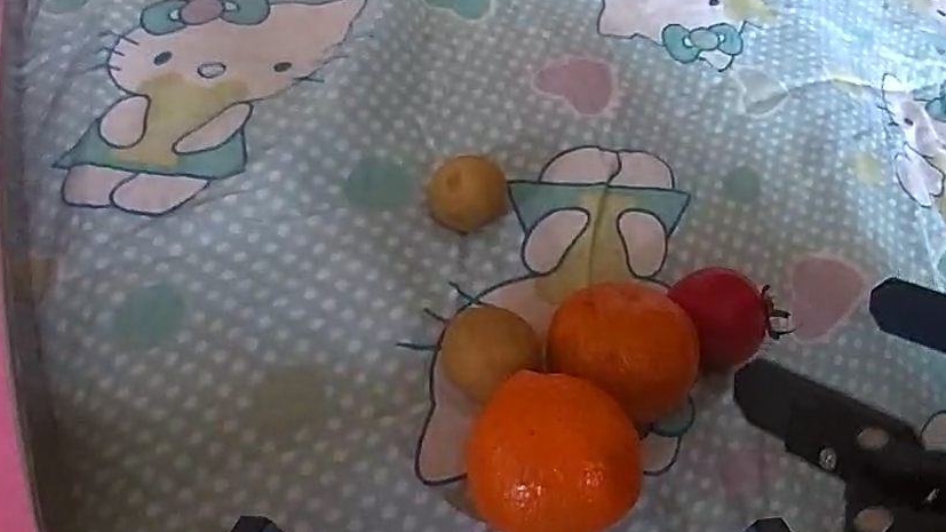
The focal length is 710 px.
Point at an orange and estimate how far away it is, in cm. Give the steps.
Location: (555, 453)
Edge pixels: (466, 450), (640, 472)
Size in the image = sqrt((640 - 466)^2 + (472 - 450)^2) = 175 px
Physical size: about 4.3 cm
Distance = focal length * physical size / size in the image = 710 * 4.3 / 175 = 17.4 cm
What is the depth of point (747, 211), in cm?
24.5
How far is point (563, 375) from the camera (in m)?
0.174
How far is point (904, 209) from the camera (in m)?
0.260
